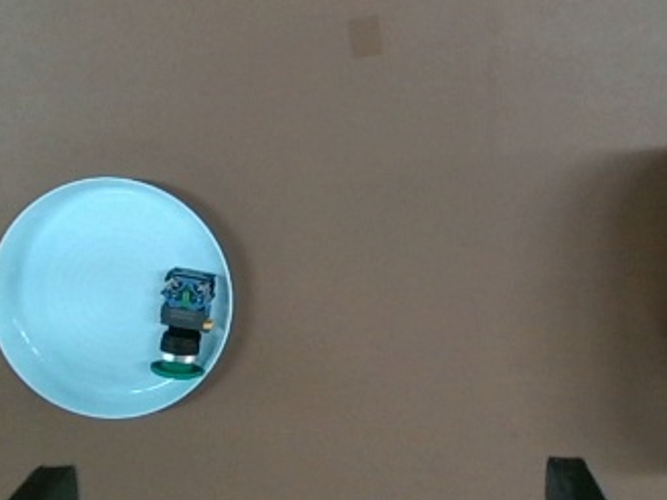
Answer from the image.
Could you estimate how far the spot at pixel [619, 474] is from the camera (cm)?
62.8

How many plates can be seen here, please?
There is one plate.

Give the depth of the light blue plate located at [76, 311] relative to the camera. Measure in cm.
62.3

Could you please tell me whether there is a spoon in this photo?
No, there is no spoon in the photo.

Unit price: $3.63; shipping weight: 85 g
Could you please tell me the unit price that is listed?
It is $3.63.

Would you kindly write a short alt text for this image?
A light blue plate holding a small green and black push-button component rests on a plain brown surface.

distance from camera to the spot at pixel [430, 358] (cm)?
62.0

